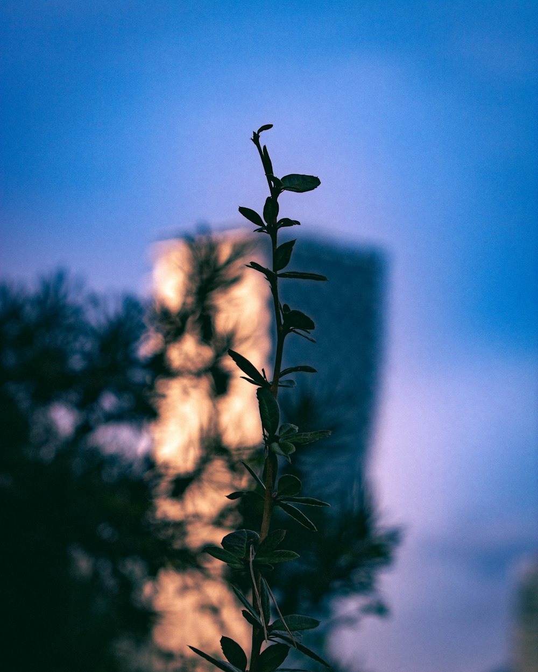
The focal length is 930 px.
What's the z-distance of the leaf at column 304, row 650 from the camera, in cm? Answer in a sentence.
Relative to the camera, the leaf at column 304, row 650 sits at a depth of 49.4 centimeters.
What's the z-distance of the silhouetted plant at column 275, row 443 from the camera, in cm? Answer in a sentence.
Relative to the camera, the silhouetted plant at column 275, row 443 sits at a depth of 51.3 centimeters.
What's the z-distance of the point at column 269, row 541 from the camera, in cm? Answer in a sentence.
Relative to the camera, the point at column 269, row 541 sits at a depth of 51.4 centimeters.
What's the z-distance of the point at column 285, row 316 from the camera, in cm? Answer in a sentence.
Relative to the camera, the point at column 285, row 316 sits at a depth of 52.6 centimeters.
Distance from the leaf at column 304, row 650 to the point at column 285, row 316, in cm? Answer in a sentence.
Measured in 3D, the distance from the point at column 285, row 316 to the leaf at column 304, row 650 is 18.2 centimeters.
